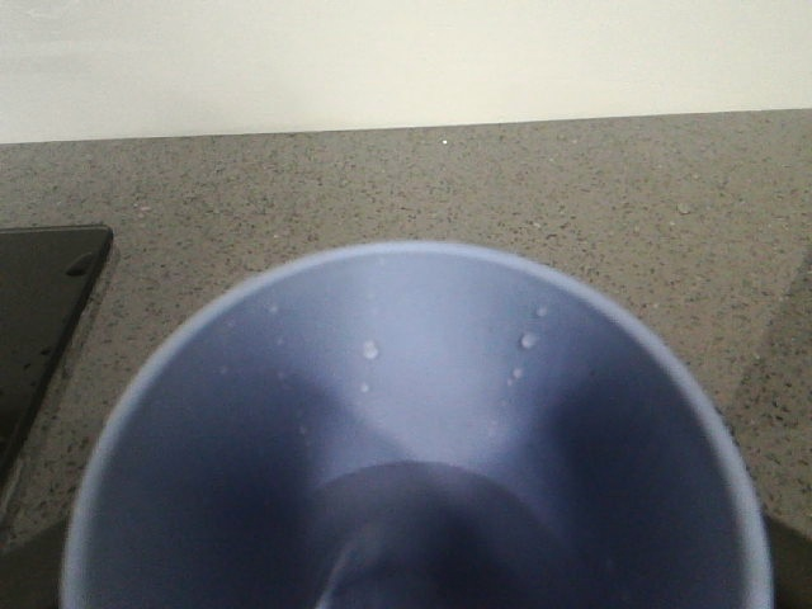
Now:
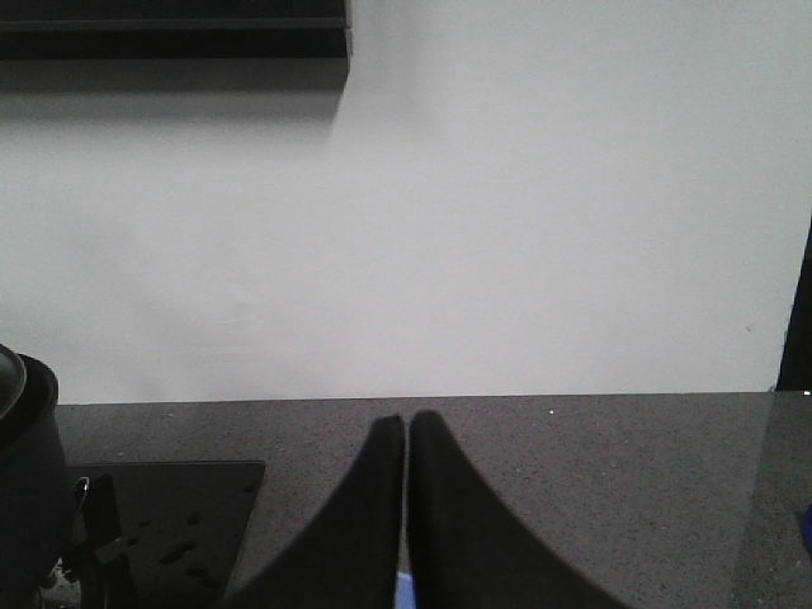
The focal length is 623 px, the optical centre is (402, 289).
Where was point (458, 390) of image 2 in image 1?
[431, 116]
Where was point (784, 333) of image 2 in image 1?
out of view
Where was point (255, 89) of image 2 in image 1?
out of view
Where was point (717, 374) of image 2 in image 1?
[811, 83]
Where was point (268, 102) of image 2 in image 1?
out of view
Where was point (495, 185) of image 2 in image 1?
out of view
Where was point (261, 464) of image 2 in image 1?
[106, 232]
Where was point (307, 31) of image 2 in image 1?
out of view
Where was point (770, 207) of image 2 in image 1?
out of view
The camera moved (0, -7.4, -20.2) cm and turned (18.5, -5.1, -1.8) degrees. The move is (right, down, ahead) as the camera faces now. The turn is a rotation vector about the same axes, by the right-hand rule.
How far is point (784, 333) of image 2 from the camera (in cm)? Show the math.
In image 1: out of view, so can't triangulate
Depth by eye ≈ 59.1 cm
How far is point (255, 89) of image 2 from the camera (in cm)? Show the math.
In image 1: out of view, so can't triangulate
Depth by eye ≈ 49.7 cm
